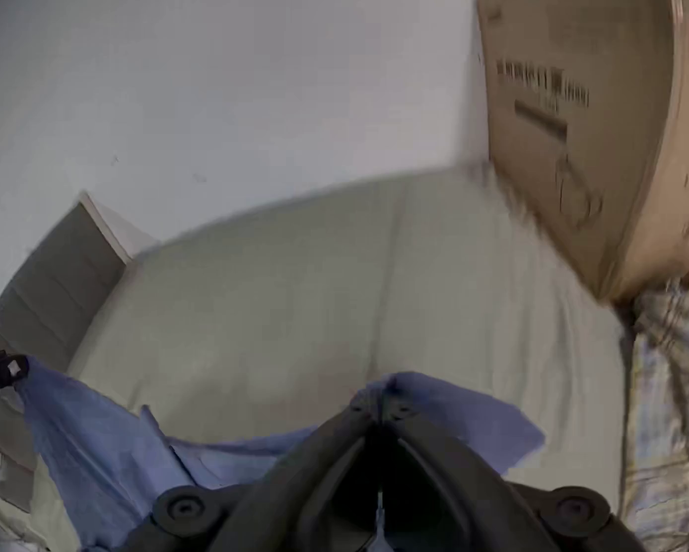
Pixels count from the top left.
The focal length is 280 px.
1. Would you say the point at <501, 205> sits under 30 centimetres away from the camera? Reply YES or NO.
NO
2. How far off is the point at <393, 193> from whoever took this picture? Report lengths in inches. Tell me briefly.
The distance between the lens and the point at <393, 193> is 28.7 inches.
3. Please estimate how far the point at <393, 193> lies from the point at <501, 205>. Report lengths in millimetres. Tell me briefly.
The distance of the point at <393, 193> from the point at <501, 205> is about 287 millimetres.
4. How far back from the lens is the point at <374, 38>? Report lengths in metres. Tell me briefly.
The estimated depth of the point at <374, 38> from the camera is 0.559 metres.
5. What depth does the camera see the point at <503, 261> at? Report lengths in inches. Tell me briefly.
Along the camera's viewing axis, the point at <503, 261> is 17.8 inches out.
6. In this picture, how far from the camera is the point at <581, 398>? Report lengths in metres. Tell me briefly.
The camera is separated from the point at <581, 398> by 0.250 metres.
